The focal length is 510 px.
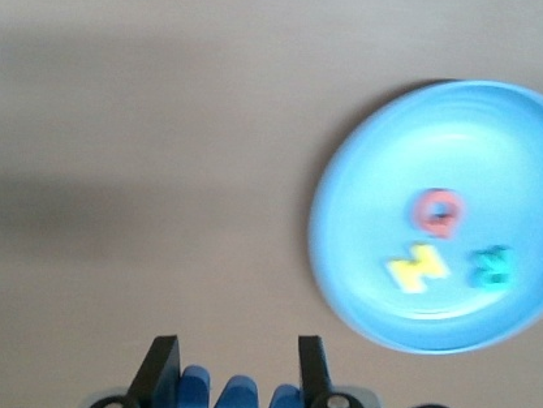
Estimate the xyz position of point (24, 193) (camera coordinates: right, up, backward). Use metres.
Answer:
(-0.162, 0.007, -0.329)

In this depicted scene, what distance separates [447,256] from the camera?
0.367 meters

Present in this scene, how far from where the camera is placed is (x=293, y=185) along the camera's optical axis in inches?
13.59

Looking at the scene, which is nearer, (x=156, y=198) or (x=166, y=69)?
(x=166, y=69)

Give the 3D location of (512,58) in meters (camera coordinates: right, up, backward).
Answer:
(0.162, 0.098, -0.332)

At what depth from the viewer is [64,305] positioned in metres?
0.358

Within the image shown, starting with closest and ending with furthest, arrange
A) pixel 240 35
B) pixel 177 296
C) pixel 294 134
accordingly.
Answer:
pixel 240 35, pixel 294 134, pixel 177 296

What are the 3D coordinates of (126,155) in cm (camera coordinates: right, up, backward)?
(-9.4, 3.2, -32.7)

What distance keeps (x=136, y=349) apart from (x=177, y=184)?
0.431ft

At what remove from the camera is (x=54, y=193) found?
1.085 ft

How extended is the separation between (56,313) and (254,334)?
0.467 ft

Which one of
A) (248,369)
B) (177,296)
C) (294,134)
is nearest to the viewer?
(294,134)

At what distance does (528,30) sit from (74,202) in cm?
32.2

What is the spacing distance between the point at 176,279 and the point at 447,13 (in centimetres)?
25.6

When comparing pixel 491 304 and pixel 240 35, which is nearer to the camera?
pixel 240 35

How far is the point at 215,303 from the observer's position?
14.54 inches

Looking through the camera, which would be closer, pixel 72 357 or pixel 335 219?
pixel 335 219

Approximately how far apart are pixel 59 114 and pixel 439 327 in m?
0.305

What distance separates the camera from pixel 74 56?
30.4 cm

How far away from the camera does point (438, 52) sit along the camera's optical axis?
0.325 meters

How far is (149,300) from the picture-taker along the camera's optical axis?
0.363m

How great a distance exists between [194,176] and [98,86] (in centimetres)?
8.3

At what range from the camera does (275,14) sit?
0.308 m
